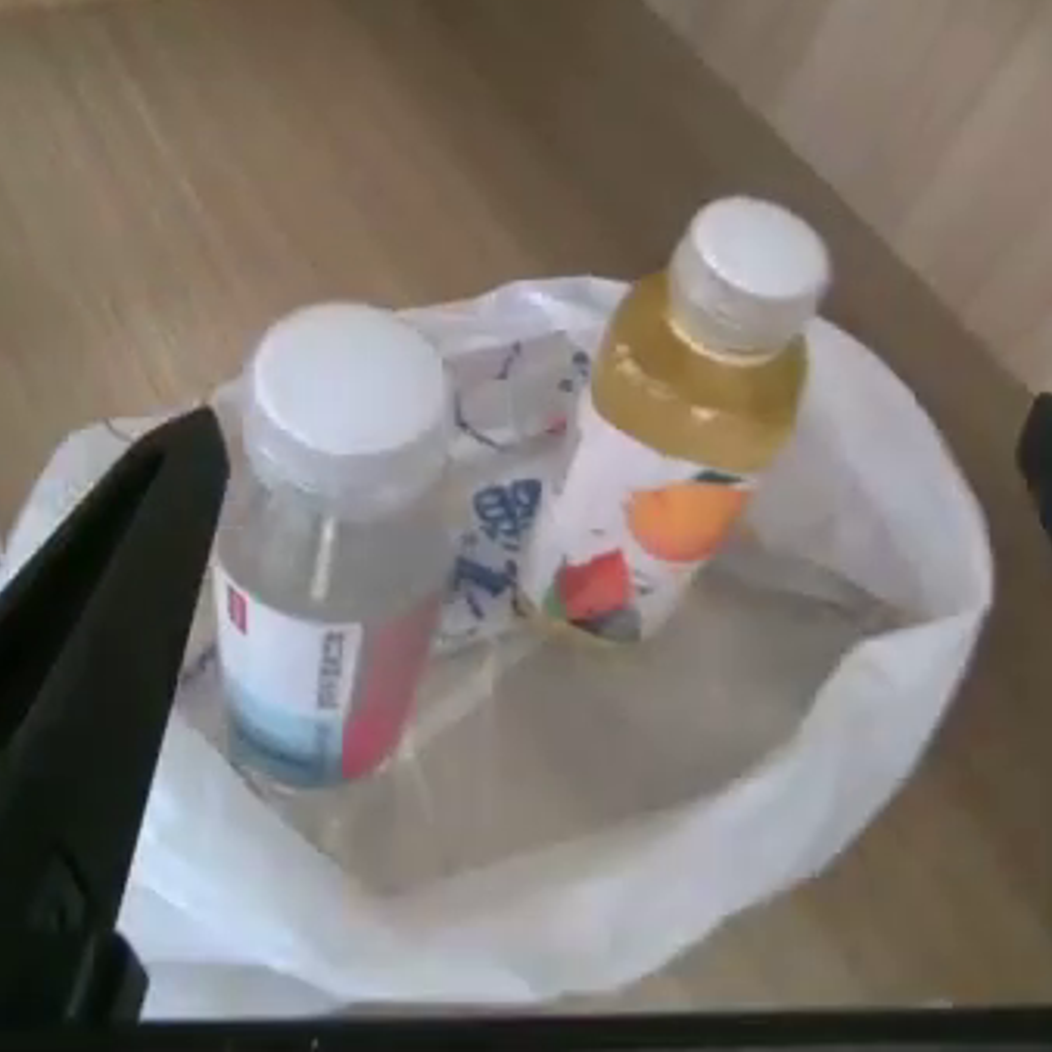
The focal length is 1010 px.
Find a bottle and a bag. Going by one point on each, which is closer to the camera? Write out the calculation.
Bottle: pixel (698, 371), depth ≈ 27.4 cm
Bag: pixel (620, 789), depth ≈ 35.0 cm
Depths: 27.4 < 35.0
Closer to the camera: bottle
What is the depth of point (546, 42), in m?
0.61
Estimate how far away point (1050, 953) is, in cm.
35.8
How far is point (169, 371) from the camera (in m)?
0.42
